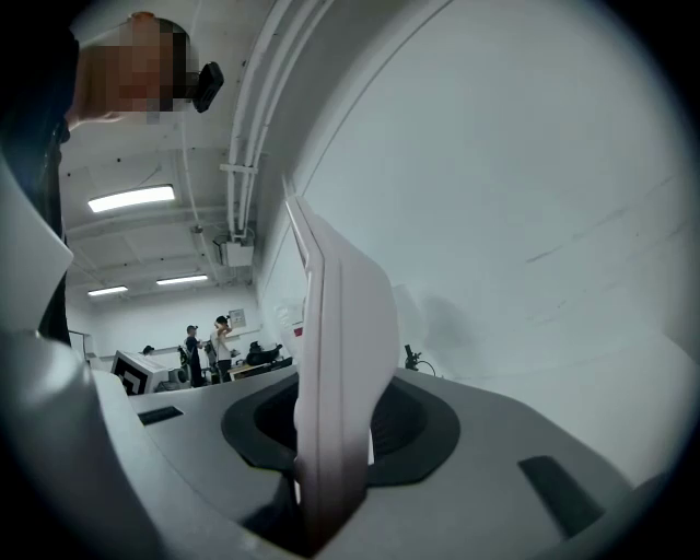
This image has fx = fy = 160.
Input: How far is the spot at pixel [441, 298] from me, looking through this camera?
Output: 51.2 cm
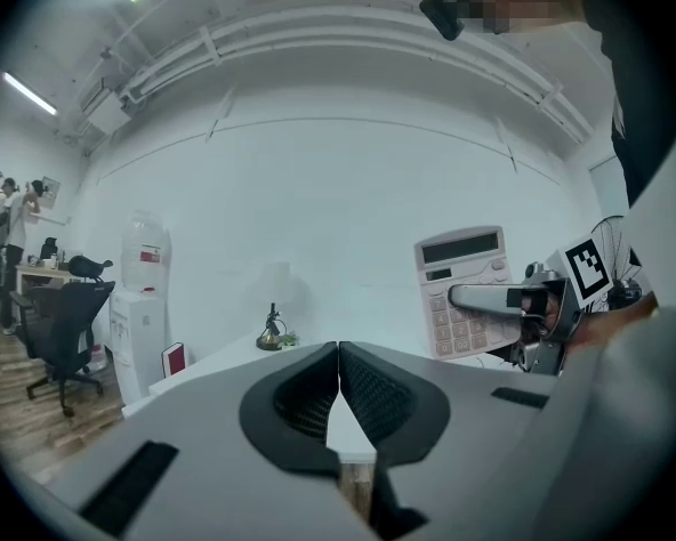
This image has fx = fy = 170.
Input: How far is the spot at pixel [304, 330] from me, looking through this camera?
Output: 84.3 cm
